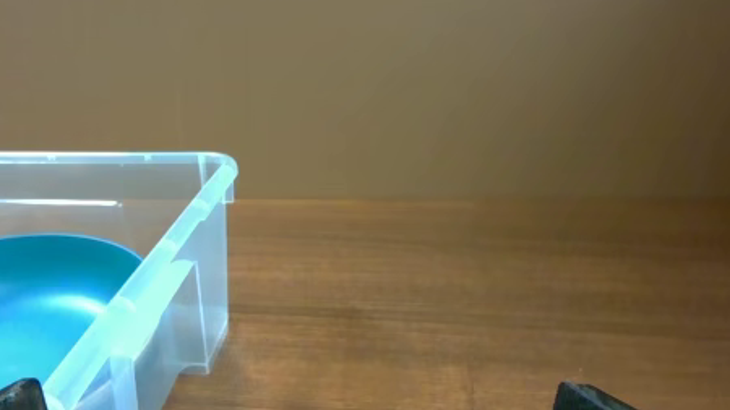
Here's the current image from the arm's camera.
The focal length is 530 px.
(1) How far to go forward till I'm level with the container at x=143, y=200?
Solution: ~11.7 inches
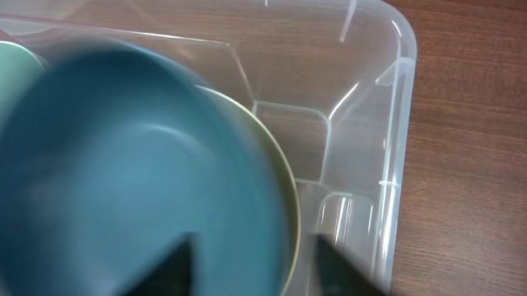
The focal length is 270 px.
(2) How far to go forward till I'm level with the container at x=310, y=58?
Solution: ~8.3 inches
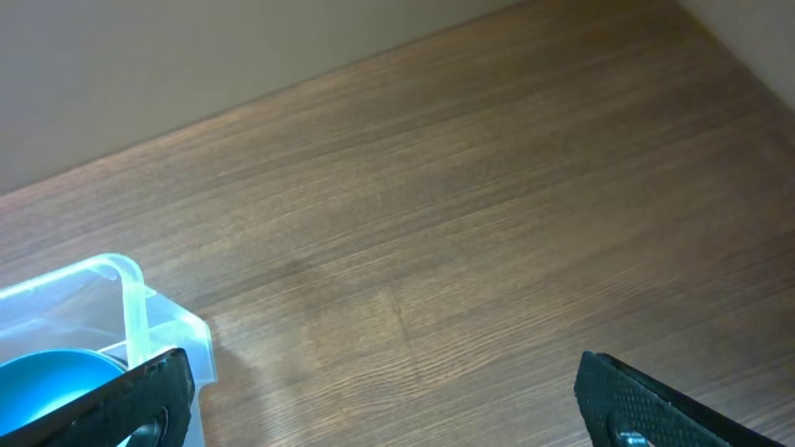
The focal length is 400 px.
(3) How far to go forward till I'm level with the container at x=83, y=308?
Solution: ~7.3 inches
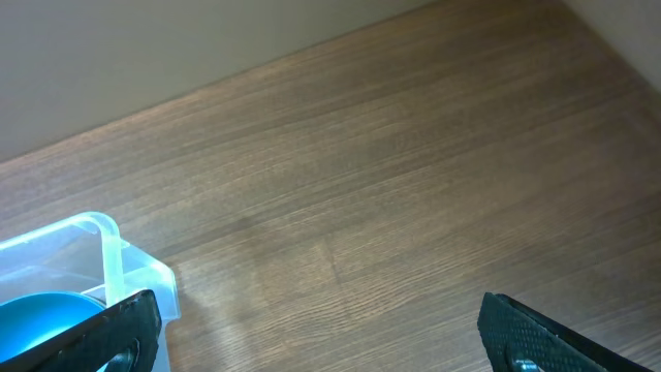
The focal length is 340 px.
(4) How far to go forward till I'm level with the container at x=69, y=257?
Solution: ~7.2 inches
